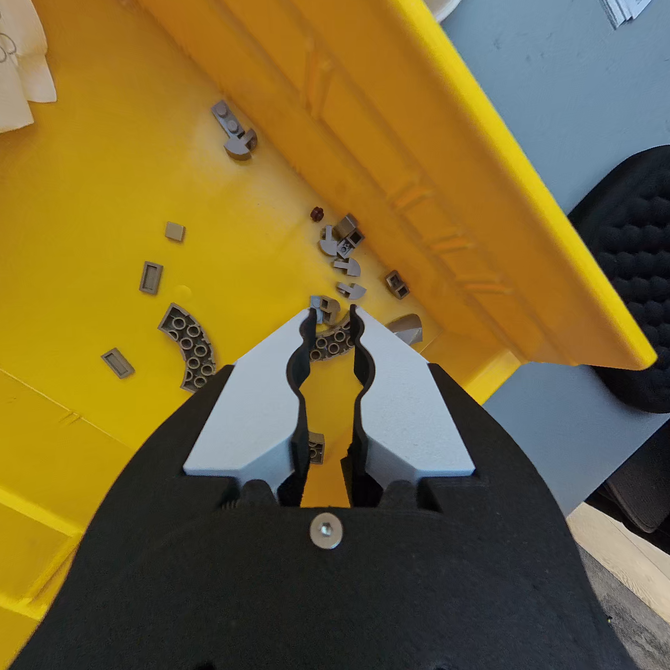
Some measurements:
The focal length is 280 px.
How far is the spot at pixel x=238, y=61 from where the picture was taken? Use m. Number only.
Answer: 0.110
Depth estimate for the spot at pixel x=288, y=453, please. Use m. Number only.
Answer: 0.071
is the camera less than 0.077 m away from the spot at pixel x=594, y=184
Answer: no
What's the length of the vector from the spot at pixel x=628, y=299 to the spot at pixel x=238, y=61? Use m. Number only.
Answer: 0.255
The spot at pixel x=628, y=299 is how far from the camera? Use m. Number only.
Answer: 0.183
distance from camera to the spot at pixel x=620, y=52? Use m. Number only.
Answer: 0.167
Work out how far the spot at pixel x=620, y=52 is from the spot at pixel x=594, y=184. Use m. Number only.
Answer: 0.072
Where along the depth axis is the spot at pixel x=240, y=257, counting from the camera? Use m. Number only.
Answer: 0.155
